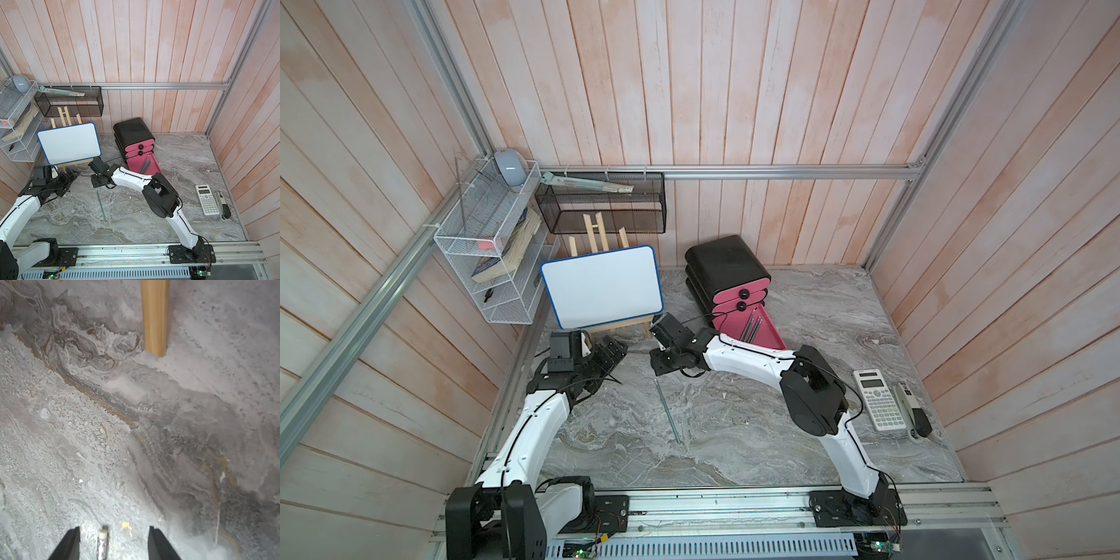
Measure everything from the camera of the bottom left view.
**Question:** What is the teal-green pencil at <100, 558>'s position relative to the fingertips, in the tool frame?
1: left by 1.3 cm, then up by 5.7 cm, then forward by 2.4 cm 2: left by 1.3 cm, then down by 5.7 cm, then forward by 2.4 cm
**Answer:** 2: left by 1.3 cm, then down by 5.7 cm, then forward by 2.4 cm

